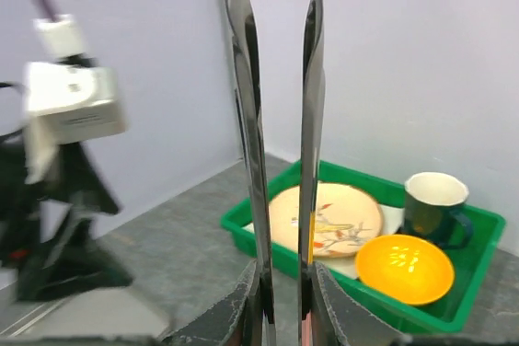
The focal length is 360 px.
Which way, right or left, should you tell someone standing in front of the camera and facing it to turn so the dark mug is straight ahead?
Left
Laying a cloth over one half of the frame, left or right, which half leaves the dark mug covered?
Right
